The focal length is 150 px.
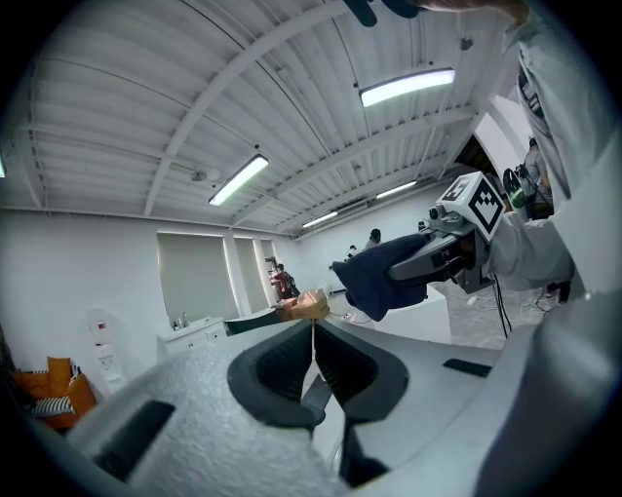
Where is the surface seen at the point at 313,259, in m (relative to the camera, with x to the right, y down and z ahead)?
(0.083, 0.388, 5.060)

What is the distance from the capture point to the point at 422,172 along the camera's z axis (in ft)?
10.055

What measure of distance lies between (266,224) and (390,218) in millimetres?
3796

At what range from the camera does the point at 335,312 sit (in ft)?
11.023

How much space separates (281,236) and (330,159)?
3.042m

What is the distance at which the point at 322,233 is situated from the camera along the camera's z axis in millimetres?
4911

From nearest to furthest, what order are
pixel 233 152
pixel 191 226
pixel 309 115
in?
pixel 309 115
pixel 233 152
pixel 191 226

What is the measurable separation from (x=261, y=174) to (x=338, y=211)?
2.650 meters

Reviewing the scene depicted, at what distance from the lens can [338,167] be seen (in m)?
2.552

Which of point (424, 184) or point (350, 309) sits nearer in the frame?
point (350, 309)

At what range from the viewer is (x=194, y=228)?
2.584m

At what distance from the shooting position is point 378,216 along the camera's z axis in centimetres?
428.0

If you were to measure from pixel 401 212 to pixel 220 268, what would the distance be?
513.9 centimetres

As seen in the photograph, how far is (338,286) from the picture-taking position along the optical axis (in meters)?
5.087

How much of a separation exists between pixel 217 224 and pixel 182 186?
4.160 ft

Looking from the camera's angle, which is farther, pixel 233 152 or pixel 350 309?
pixel 350 309

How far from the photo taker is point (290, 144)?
5.685ft

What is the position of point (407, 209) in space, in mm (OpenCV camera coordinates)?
(2947, -1209, 3983)

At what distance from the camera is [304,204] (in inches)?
149.42

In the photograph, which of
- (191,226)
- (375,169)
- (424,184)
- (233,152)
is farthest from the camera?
(424,184)

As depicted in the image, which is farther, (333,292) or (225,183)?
(333,292)

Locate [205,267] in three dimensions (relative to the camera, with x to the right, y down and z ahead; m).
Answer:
(-2.187, 0.398, 2.650)

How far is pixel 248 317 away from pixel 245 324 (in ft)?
1.506
